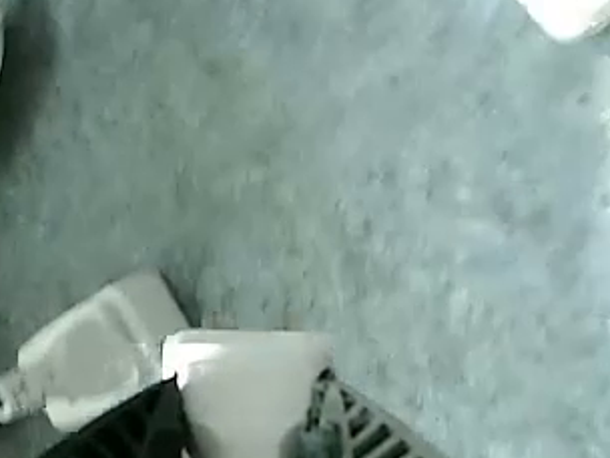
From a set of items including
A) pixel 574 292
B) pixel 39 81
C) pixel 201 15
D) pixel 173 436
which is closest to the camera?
pixel 173 436

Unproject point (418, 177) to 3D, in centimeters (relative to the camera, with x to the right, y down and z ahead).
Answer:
(2.4, -1.1, 20.0)

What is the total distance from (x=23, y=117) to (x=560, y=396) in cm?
15.6

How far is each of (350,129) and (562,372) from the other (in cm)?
7.0

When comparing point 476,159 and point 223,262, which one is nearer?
point 476,159

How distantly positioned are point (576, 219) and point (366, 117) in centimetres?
4.9

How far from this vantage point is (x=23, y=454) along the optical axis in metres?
0.28

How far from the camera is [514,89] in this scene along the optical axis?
7.31 inches

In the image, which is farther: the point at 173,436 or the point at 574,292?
the point at 574,292

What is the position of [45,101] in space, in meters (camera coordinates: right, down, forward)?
(-0.070, -0.034, 0.242)

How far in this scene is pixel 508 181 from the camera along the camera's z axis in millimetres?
191

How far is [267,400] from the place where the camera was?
0.12 m

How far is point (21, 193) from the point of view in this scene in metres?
0.26

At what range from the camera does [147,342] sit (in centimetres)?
22.5

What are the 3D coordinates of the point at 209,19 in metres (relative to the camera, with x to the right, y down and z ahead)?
(-0.022, -0.049, 0.213)

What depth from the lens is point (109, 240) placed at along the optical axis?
9.62 inches

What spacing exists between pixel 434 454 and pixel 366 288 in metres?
0.11

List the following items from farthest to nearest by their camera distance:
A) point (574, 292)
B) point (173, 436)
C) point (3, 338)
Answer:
point (3, 338)
point (574, 292)
point (173, 436)

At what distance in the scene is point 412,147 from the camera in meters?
0.20

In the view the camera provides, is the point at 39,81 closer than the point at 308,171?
No

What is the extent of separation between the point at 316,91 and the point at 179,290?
0.07 meters

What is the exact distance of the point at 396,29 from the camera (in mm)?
193
